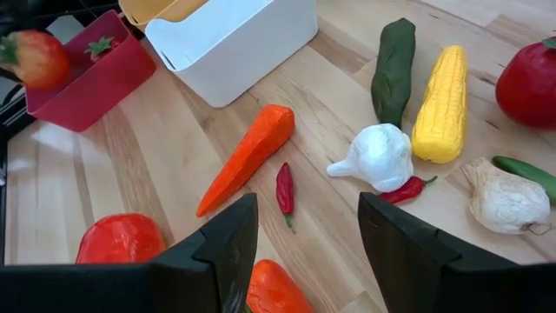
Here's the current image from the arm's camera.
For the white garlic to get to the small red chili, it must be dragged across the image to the left.
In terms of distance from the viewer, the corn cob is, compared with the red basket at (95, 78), closer.
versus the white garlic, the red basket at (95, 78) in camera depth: farther
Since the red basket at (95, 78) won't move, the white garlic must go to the left in the image to meet it.
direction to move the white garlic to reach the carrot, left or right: left
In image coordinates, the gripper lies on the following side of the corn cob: left.
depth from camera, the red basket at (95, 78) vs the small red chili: farther
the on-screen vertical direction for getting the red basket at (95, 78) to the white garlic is down
